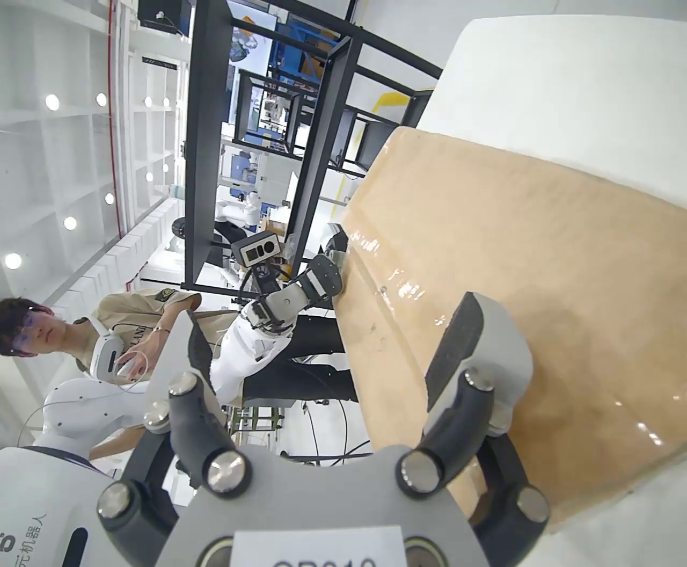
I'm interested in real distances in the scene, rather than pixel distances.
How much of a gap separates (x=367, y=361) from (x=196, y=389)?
205mm

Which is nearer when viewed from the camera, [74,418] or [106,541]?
[106,541]

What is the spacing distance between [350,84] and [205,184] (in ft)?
1.605

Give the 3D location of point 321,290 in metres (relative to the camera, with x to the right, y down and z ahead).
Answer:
(-0.016, 0.011, 0.358)

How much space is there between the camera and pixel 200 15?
49.5 centimetres

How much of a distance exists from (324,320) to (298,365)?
193mm

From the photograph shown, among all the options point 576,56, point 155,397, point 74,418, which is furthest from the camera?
point 74,418

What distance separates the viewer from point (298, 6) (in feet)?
1.638

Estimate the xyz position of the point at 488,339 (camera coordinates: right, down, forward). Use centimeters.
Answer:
(4.6, 1.7, 7.5)

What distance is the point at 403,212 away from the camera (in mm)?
211

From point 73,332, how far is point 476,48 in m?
1.256

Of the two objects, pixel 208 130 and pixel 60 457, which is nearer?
pixel 60 457

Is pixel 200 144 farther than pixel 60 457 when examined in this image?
Yes

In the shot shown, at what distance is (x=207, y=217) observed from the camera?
0.854m

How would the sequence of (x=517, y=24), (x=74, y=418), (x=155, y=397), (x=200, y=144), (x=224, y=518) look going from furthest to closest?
(x=200, y=144) → (x=74, y=418) → (x=517, y=24) → (x=155, y=397) → (x=224, y=518)

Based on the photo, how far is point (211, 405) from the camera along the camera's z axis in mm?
75

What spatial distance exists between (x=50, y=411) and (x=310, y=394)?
707 millimetres

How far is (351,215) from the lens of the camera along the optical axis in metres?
0.327

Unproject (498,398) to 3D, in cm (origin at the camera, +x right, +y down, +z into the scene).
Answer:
(4.8, 3.3, 7.3)

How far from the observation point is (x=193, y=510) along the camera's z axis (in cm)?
5.6

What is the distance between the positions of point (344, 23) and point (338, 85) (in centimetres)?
12.7

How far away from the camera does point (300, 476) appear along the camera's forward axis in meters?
0.059

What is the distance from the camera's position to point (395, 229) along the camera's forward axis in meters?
0.218
